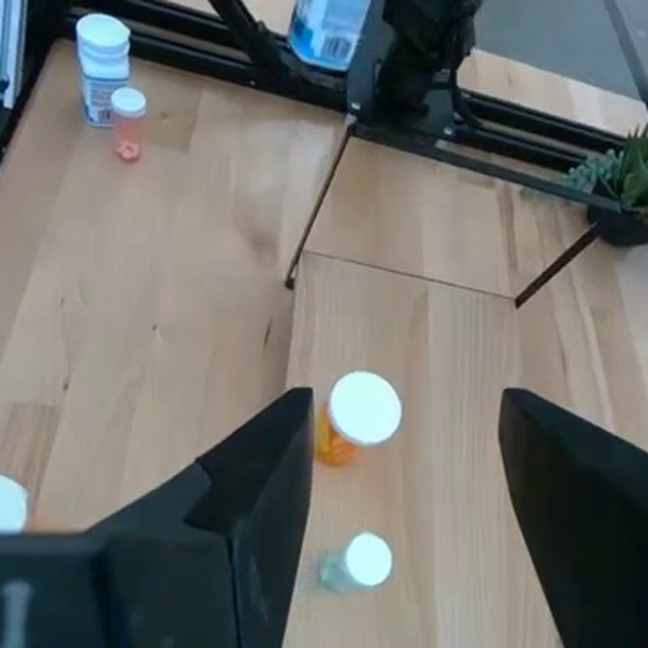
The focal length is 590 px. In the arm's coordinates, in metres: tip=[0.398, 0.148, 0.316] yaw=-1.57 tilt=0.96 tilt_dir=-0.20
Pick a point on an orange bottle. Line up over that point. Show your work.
Orange bottle: pixel (357, 418)
Spot straight below the gripper: (221, 614)
Error right in the image ≈ 0.057 m
Error up in the image ≈ 0.096 m
Image right, in the arm's axes = (cos(yaw), sin(yaw)) = (cos(-1.57), sin(-1.57)) = (0.001, -1.000)
Image up, in the arm's axes = (-sin(yaw), cos(yaw)) = (1.000, 0.001)
Move = error right * image right + error up * image up = 0.057 * (0.001, -1.000) + 0.096 * (1.000, 0.001) = (0.096, -0.057) m
Goal = tip + move = (0.398, 0.148) + (0.096, -0.057) = (0.494, 0.091) m
Distance to move = sqrt(0.096^2 + (-0.057)^2) = 0.112 m
Lined up to begin with (within 0.02 m)? 0.112 >= 0.02, so no
